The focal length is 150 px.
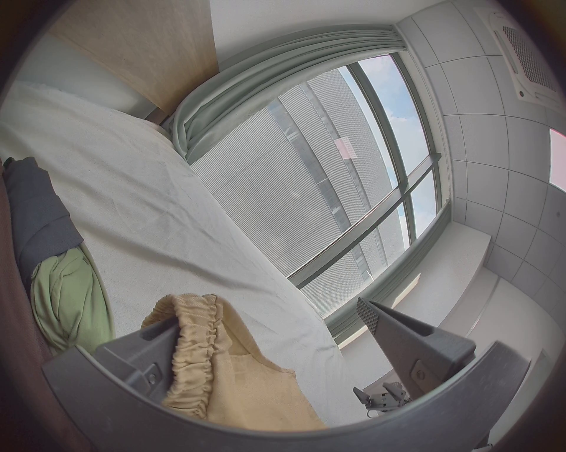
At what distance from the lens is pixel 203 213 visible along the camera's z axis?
58.8cm

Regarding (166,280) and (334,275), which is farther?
(334,275)

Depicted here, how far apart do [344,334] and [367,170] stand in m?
1.957

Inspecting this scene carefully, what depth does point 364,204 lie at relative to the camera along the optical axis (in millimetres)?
1424

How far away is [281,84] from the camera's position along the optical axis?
2.385 ft

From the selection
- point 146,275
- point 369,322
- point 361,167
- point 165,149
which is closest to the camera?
point 369,322

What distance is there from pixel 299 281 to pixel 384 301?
135.3cm

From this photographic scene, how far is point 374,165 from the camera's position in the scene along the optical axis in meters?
1.314

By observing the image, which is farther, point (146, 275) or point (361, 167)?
point (361, 167)

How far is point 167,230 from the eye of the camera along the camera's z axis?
0.316 metres

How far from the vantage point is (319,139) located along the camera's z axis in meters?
1.099

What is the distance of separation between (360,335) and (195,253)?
217.4 cm

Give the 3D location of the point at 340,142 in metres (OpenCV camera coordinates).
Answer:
(0.493, -0.705, 1.153)

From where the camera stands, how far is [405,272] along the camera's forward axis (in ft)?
5.445

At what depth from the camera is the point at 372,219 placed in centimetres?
139.0

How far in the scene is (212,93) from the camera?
61.0cm

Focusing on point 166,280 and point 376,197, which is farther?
point 376,197

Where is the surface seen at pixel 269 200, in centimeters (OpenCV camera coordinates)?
(-10.2, -19.5, 115.2)

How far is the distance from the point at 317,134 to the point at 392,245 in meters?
1.517

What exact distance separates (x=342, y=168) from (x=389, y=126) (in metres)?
0.714

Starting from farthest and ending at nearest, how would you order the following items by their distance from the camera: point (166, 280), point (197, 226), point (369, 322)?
point (197, 226), point (166, 280), point (369, 322)

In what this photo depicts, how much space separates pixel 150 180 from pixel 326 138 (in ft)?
3.960

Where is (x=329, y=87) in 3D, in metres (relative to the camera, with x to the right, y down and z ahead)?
(0.384, -1.144, 0.964)
